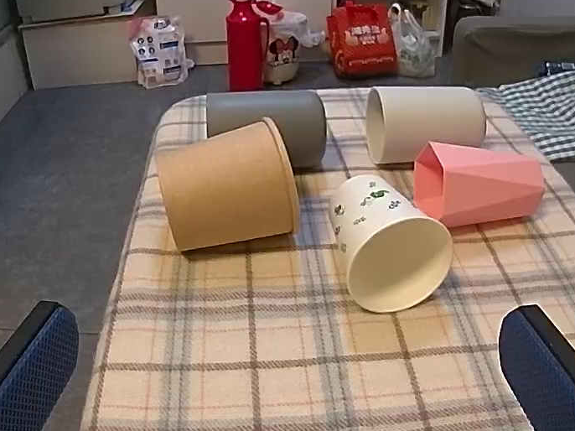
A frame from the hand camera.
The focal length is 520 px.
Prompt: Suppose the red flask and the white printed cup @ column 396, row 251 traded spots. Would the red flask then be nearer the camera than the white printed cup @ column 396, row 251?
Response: yes

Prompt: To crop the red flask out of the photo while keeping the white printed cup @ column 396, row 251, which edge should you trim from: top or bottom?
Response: top

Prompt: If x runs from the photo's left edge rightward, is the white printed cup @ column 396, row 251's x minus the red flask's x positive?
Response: yes

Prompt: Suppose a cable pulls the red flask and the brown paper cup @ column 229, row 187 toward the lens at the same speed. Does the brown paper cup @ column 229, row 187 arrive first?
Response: yes

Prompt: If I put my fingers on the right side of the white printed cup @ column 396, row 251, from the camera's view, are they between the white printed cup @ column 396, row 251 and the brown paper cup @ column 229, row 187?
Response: no

